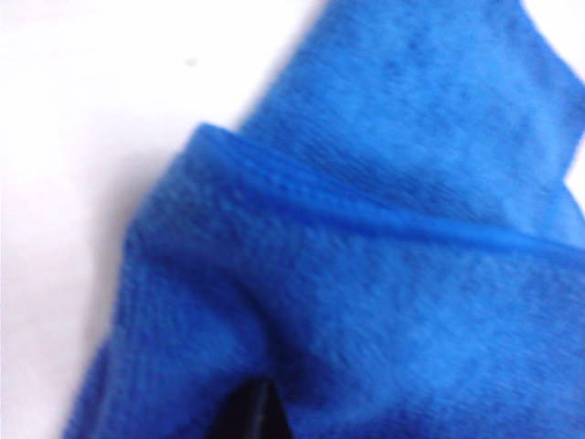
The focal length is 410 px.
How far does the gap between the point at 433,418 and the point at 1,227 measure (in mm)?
122

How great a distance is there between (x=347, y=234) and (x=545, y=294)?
91 mm

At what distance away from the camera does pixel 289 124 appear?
0.103 metres

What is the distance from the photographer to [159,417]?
0.300 feet

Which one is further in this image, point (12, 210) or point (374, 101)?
point (374, 101)

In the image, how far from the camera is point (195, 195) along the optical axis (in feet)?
0.301

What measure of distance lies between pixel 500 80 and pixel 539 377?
10.6 cm

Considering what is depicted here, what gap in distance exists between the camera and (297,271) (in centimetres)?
10.0

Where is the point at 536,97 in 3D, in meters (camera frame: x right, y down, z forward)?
(0.085, -0.044, 0.150)

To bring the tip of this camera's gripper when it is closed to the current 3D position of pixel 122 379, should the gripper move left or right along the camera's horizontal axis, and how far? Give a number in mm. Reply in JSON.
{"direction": "left", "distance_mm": 29}

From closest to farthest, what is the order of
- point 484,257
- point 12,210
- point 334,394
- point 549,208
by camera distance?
point 12,210, point 334,394, point 484,257, point 549,208

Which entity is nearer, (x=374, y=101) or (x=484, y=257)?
(x=374, y=101)

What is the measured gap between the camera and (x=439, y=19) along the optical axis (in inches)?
4.72

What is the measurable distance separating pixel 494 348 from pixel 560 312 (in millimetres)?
39

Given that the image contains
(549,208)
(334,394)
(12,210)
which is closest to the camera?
(12,210)

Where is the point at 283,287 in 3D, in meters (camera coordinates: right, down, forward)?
(-0.004, 0.016, 0.099)

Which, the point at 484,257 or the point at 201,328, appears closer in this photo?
the point at 201,328

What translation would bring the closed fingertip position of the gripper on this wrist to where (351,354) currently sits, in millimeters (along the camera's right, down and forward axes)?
(22, -4, 11)

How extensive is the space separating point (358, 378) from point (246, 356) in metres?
0.031

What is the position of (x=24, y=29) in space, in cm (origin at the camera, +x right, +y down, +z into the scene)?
(-5.1, -3.5, 7.7)

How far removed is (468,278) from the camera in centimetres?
13.1

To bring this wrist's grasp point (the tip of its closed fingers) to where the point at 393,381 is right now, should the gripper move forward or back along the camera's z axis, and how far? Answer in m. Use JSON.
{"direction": "forward", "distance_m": 0.019}

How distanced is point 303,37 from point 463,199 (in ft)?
0.235

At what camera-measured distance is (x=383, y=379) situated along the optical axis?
0.112 metres

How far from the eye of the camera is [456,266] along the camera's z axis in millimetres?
129

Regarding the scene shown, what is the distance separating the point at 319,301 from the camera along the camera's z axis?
0.103 m

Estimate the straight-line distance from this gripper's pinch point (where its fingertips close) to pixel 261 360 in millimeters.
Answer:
7
